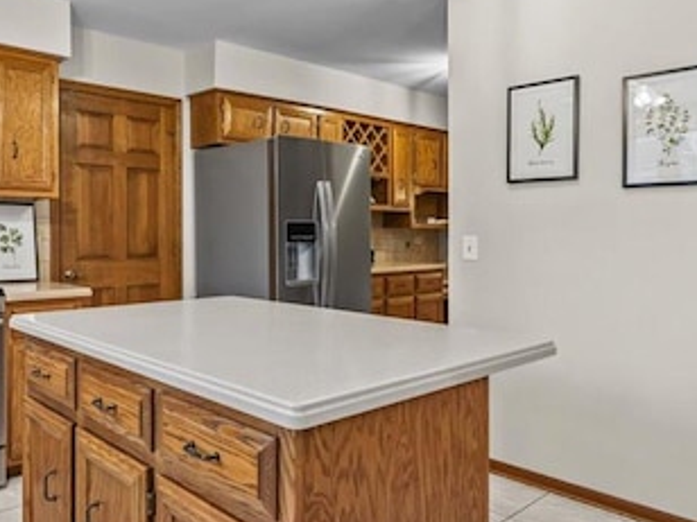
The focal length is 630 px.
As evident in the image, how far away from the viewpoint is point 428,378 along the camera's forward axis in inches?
49.9

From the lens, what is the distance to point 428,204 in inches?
245

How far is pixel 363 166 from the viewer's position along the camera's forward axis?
4.42m

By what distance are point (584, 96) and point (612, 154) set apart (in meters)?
0.29

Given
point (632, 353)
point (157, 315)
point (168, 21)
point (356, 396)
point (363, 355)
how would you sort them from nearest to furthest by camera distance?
point (356, 396) → point (363, 355) → point (157, 315) → point (632, 353) → point (168, 21)

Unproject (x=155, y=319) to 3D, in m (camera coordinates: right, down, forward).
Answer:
(-0.58, 0.17, 1.81)

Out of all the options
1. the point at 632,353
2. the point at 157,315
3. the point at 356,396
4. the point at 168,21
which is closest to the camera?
the point at 356,396

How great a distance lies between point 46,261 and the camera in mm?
3413

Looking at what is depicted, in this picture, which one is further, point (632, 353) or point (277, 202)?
point (277, 202)

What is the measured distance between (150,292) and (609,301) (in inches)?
103

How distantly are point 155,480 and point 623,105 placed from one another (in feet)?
8.04

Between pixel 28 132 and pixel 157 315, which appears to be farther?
pixel 28 132

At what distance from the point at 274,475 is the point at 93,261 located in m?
2.98

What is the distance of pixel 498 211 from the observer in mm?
3269

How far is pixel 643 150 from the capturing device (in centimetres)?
285

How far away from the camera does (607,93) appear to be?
9.62ft

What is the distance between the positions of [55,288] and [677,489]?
2829 millimetres

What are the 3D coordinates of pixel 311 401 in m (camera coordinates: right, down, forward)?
(-0.07, 0.23, 1.04)

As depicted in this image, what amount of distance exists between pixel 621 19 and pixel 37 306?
2.87 meters

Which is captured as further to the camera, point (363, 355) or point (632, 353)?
point (632, 353)

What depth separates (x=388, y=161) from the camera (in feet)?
17.6

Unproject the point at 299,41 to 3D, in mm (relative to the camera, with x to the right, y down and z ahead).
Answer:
(-339, -1434, 4076)

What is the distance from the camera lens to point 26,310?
2744 mm
